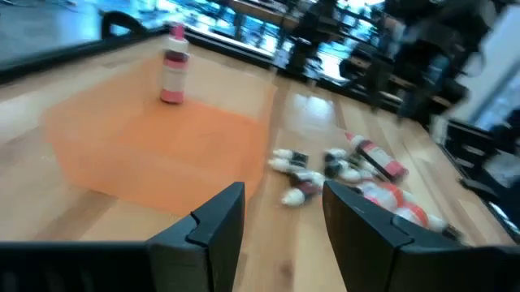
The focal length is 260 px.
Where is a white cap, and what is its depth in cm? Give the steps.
Position in the image: (177, 44)
Endpoints: (177, 23), (177, 51)
Span in the image = 51 − 23 = 28 px
Real span ≈ 3.8 cm
Distance = focal length × real span / span in the image = 260 × 3.8 / 28 = 35.3 cm
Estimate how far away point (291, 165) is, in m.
0.341
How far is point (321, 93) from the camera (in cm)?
66.8
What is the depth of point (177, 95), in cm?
40.5
